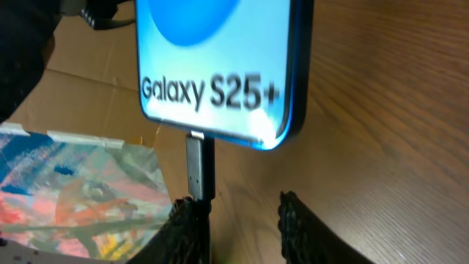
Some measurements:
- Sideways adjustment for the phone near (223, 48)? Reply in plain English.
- 0.2 cm to the left to line up with the phone.
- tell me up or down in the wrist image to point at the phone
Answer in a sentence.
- I'd say up.
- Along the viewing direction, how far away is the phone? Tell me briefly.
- Somewhere near 6.4 cm.
